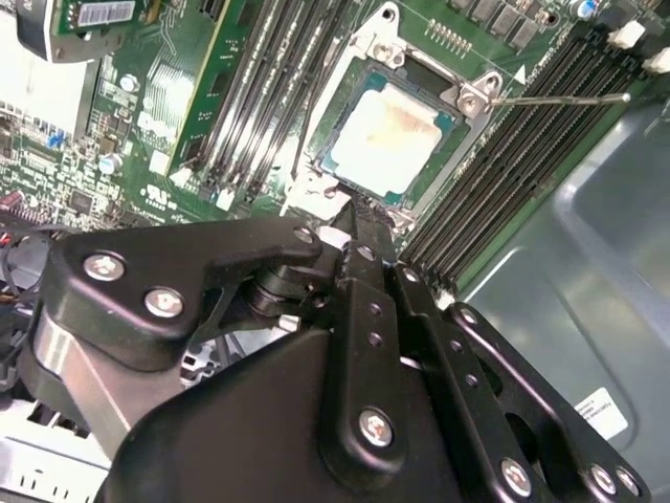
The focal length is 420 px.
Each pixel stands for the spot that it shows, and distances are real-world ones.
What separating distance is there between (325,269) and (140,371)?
0.058 metres

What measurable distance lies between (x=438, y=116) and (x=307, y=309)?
0.124 meters

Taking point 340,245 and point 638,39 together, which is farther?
point 638,39

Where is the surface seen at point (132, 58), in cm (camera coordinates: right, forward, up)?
(-9.3, 19.0, 8.9)

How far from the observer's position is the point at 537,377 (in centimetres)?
10.5

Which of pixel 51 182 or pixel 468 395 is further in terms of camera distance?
pixel 51 182

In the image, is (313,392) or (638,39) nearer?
(313,392)

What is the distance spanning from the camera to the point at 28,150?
217 millimetres

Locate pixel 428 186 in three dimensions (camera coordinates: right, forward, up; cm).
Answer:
(5.0, 21.6, 3.3)

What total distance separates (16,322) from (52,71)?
0.129 metres

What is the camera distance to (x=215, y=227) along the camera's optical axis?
0.097 metres

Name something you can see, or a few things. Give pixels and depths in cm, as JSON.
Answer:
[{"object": "cpu", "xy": [397, 132], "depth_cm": 19.4}]

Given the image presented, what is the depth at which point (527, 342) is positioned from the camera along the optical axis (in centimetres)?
19.1

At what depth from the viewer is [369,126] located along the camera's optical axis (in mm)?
193

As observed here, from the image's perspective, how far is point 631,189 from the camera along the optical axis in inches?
6.96

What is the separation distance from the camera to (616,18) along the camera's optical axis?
158 millimetres

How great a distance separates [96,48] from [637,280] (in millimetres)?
219

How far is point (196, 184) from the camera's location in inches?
8.68
